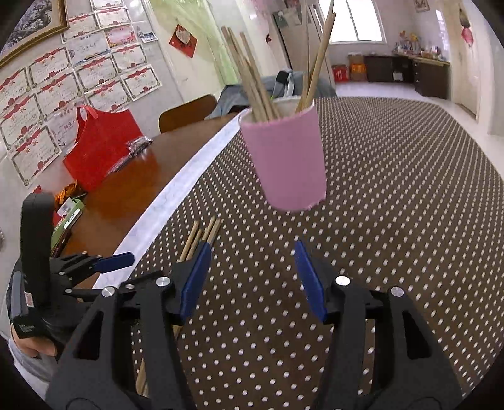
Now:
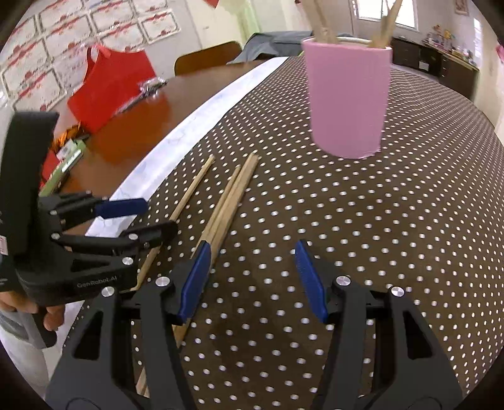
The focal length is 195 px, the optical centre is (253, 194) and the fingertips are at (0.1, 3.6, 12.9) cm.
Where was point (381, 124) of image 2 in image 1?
[324, 172]
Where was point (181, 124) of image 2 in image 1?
[164, 190]
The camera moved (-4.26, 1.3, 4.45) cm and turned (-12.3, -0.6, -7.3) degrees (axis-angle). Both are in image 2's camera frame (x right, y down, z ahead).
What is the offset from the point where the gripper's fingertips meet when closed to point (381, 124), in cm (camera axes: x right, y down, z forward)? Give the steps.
Match in image 1: (324, 172)
Lens distortion: too large to triangulate
Estimated depth ≈ 14.6 cm
Right of the camera ≈ 12.1 cm
Down from the camera ≈ -6.6 cm
From the fingertips = (right, down, depth) − fingertips = (12.1, -6.6, 14.6) − (0.1, 3.6, 12.9) = (12.0, -10.2, 1.7) cm
Between the fingers? no
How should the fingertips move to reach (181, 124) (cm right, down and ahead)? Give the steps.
Match in image 1: (164, 190)
Lens distortion: too large to triangulate
Estimated depth ≈ 28.7 cm
Right of the camera ≈ -11.5 cm
Down from the camera ≈ -11.3 cm
From the fingertips = (right, down, depth) − fingertips = (-11.5, -11.3, 28.7) − (0.1, 3.6, 12.9) = (-11.6, -14.9, 15.8) cm
Between the fingers? no
